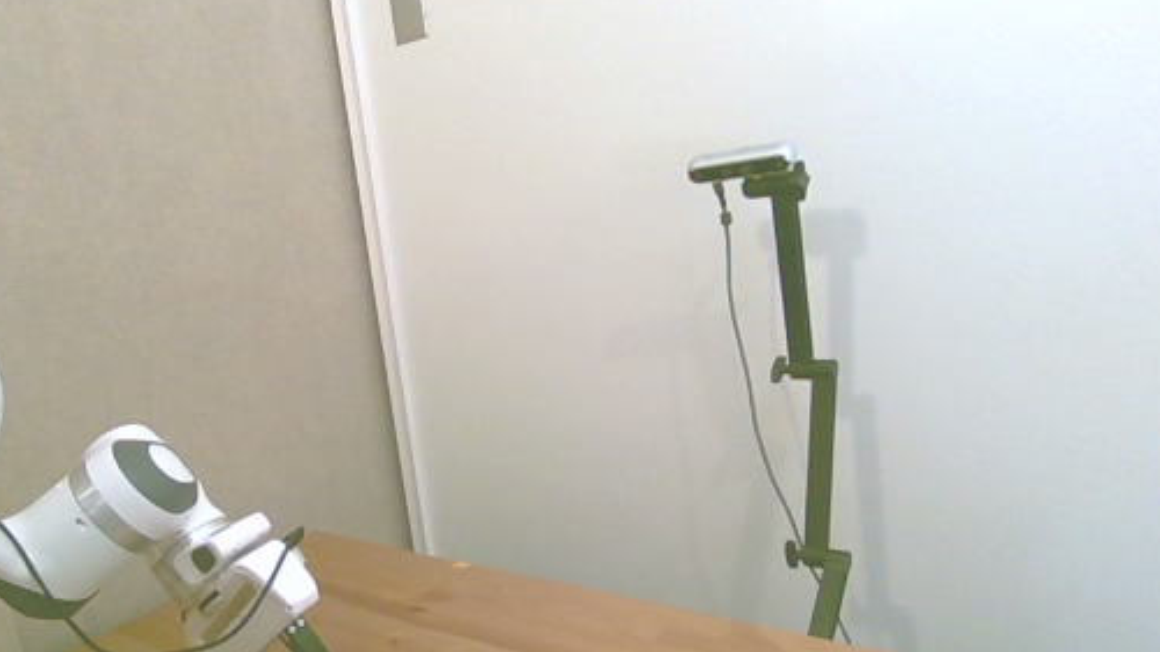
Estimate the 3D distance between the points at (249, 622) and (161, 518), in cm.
13.7
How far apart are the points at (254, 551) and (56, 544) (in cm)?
16.3
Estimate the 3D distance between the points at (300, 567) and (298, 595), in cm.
2.9
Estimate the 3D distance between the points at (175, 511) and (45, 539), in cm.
10.6
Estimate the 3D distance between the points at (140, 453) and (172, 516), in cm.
6.1
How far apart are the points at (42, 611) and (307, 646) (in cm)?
22.7
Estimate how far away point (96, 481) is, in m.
0.775
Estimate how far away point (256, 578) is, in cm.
81.4
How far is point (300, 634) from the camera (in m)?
0.837
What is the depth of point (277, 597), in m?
0.812
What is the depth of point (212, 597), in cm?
86.2
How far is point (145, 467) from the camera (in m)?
0.784
